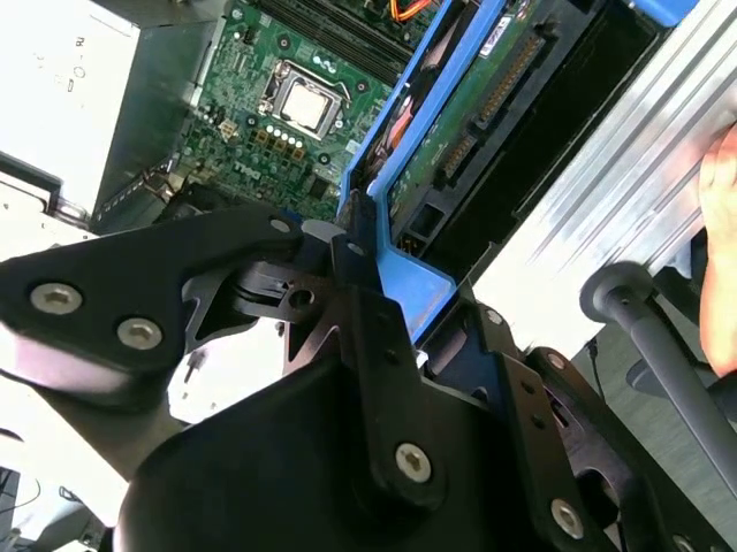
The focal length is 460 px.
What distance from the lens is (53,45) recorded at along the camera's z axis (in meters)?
0.261

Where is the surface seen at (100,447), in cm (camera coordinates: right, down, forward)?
(-3.6, 2.3, 6.0)

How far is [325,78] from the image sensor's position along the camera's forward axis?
1.309ft

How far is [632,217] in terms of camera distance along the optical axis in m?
0.486

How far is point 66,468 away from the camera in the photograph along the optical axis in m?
0.065

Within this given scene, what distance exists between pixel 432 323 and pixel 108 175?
0.276m

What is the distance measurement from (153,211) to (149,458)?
0.375m

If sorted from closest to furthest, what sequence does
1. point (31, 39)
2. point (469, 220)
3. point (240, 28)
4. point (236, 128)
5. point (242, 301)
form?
point (242, 301)
point (469, 220)
point (31, 39)
point (240, 28)
point (236, 128)

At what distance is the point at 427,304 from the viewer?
13.5 cm

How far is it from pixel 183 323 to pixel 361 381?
3.0 centimetres

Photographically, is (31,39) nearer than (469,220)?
No

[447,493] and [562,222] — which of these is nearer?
[447,493]

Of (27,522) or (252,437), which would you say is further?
(27,522)

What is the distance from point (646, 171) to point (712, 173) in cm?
5.6

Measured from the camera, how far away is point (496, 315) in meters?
0.128

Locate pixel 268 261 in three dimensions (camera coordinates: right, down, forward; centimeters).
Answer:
(-2.2, -0.3, 10.1)

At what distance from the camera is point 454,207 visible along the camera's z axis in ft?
0.445

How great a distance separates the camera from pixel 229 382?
607 mm

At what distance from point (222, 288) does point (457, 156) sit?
75 millimetres

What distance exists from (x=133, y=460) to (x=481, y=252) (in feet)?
0.360

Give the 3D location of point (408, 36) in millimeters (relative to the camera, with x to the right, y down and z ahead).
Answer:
(34, -195, 372)

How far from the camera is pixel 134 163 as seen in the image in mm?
351

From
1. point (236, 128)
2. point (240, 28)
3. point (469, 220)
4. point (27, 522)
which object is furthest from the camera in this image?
point (27, 522)
